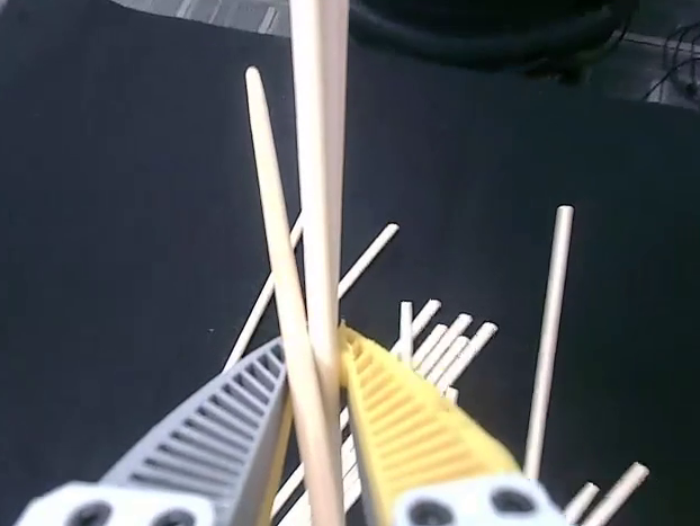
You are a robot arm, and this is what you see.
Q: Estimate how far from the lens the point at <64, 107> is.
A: 372 mm.
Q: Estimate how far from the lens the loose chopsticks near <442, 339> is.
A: 305 mm.
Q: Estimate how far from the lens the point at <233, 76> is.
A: 372 mm.
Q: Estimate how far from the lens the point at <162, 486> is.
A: 81 mm.
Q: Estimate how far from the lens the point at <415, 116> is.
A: 354 mm.
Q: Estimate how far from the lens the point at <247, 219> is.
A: 337 mm.
